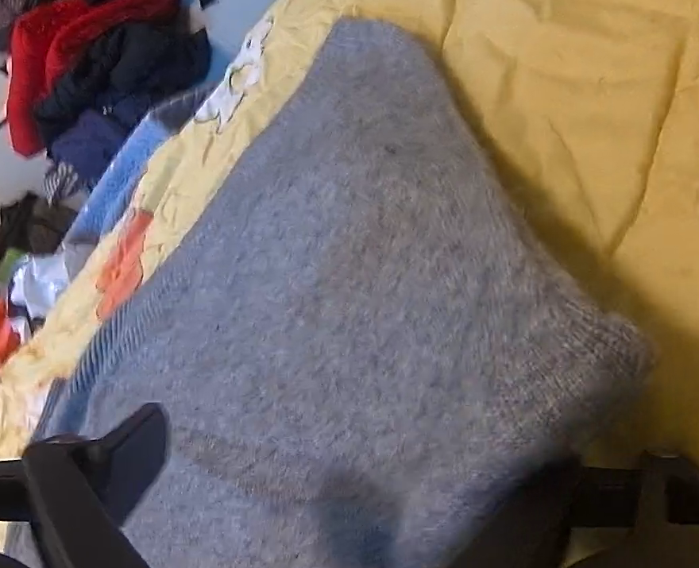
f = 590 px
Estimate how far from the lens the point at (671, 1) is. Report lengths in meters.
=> 0.144 m.
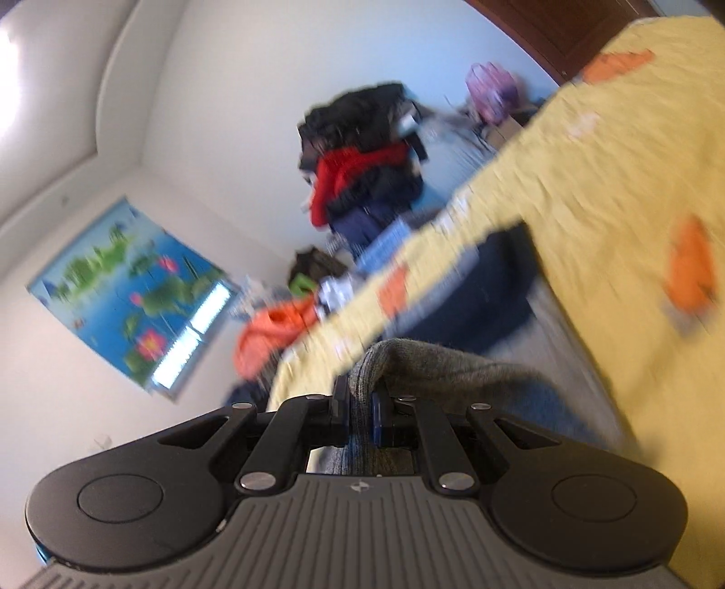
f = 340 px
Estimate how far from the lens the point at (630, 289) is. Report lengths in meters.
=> 0.193 m.
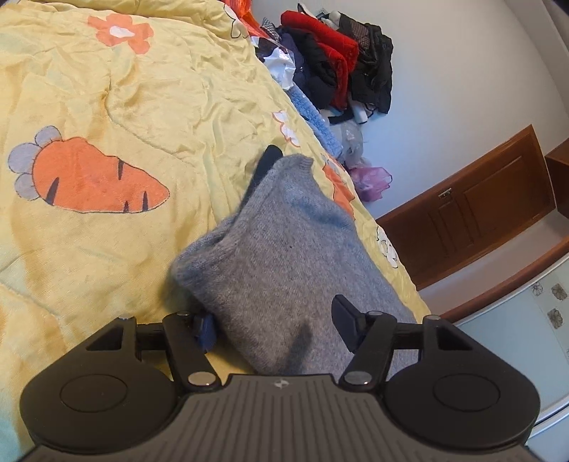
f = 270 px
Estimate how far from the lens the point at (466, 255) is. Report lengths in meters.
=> 2.119 m.
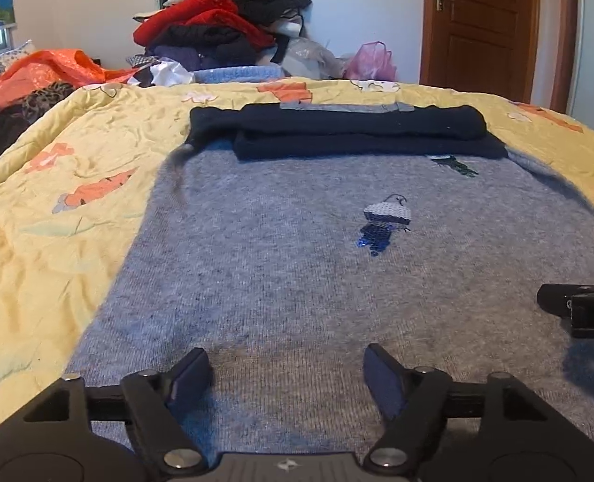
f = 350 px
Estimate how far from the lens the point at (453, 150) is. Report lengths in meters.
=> 0.358 m.
